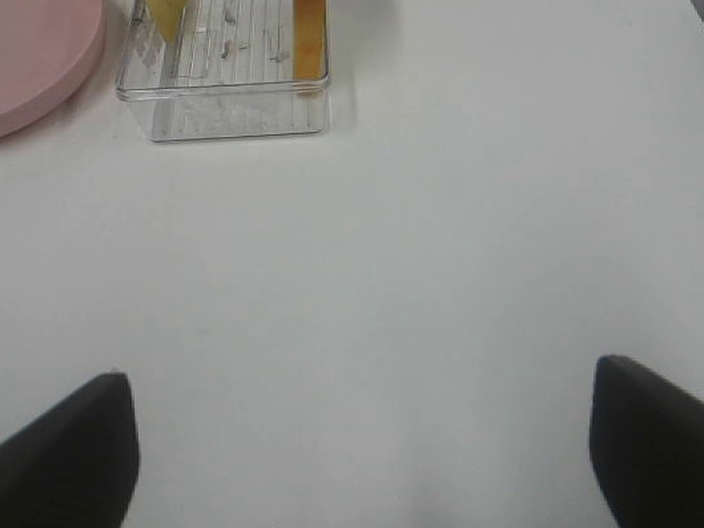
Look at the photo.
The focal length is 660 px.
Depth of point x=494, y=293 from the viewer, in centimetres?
Roughly 37.1cm
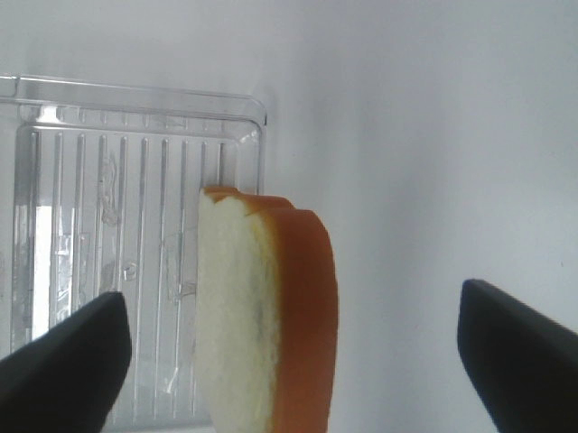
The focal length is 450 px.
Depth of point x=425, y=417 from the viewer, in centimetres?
Roughly 29.9cm
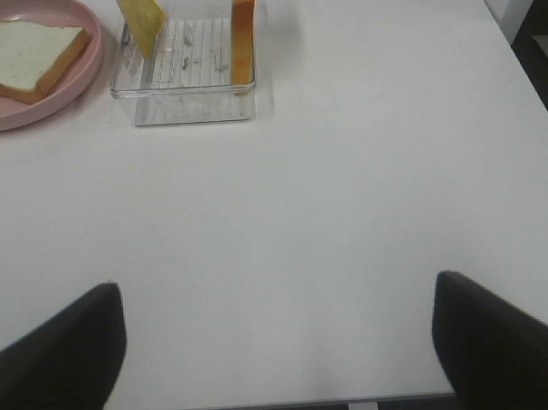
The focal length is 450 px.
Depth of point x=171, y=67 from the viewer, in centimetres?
Roughly 48.9cm
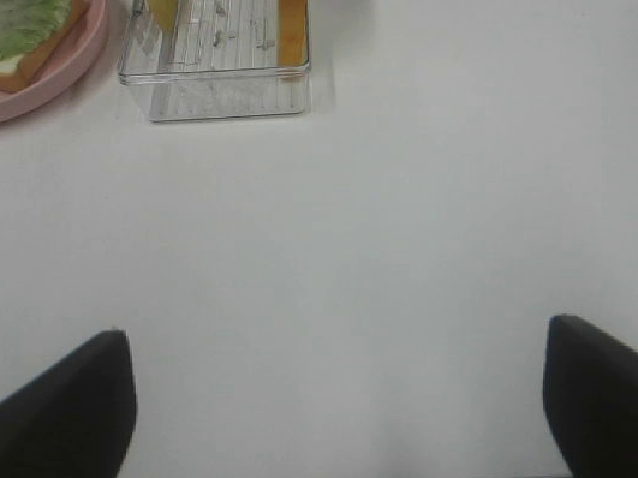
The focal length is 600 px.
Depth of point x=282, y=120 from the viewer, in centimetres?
Roughly 43.8cm
